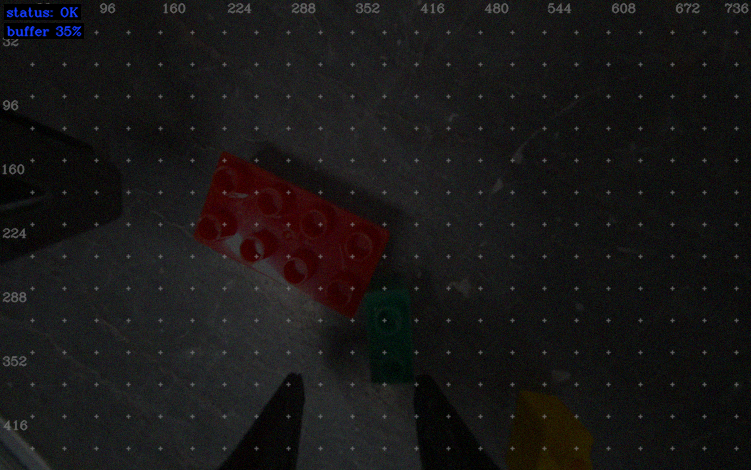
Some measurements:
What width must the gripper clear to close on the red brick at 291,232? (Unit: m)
0.032
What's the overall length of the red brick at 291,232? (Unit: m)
0.064
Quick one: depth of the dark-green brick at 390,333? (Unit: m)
0.088
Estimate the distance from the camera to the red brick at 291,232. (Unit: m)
0.092
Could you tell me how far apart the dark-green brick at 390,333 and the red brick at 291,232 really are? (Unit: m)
0.046
